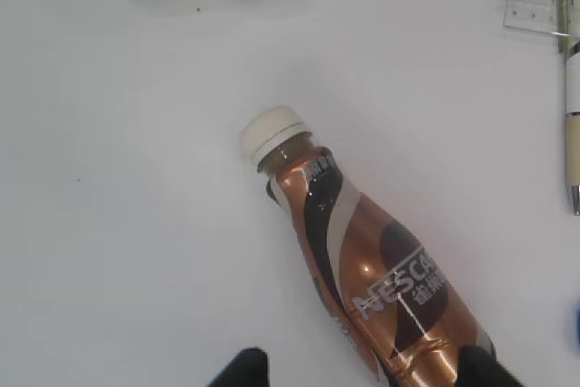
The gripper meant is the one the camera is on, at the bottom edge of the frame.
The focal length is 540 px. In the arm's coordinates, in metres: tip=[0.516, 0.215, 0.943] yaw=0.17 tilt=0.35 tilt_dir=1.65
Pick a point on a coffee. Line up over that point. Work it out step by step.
Coffee: at (366, 283)
Going straight down, the gripper lands at: (347, 308)
Offset right in the image ≈ 0.008 m
Offset up in the image ≈ 0.012 m
Image right, in the arm's axes = (cos(yaw), sin(yaw)) = (cos(0.17), sin(0.17)) = (0.986, 0.169)
Image up, in the arm's axes = (-sin(yaw), cos(yaw)) = (-0.169, 0.986)
Move = offset right · image right + offset up · image up = 0.008 · (0.986, 0.169) + 0.012 · (-0.169, 0.986) = (0.006, 0.013) m
Goal = tip + move = (0.516, 0.215) + (0.006, 0.013) = (0.522, 0.228) m
Distance to move = √(0.006² + 0.013²) = 0.014 m
Lined up to begin with (within 0.02 m)? 0.014 < 0.02, so yes
